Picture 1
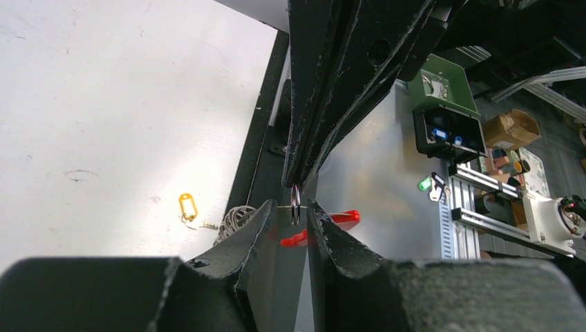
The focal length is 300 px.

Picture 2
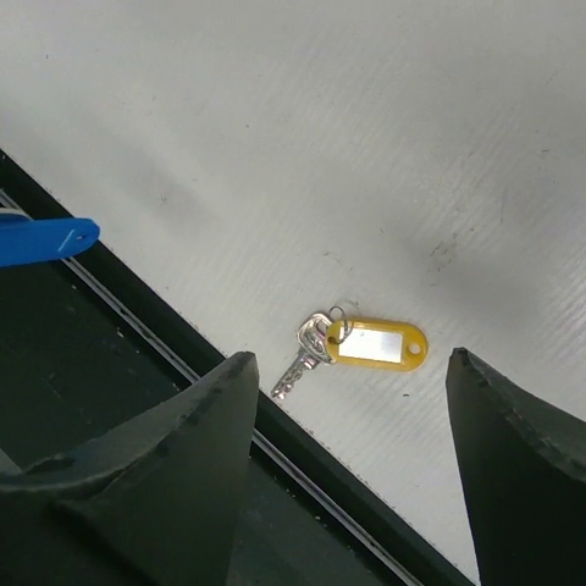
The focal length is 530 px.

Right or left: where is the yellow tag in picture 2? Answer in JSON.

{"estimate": "right"}

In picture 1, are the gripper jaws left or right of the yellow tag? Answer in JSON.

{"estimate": "right"}

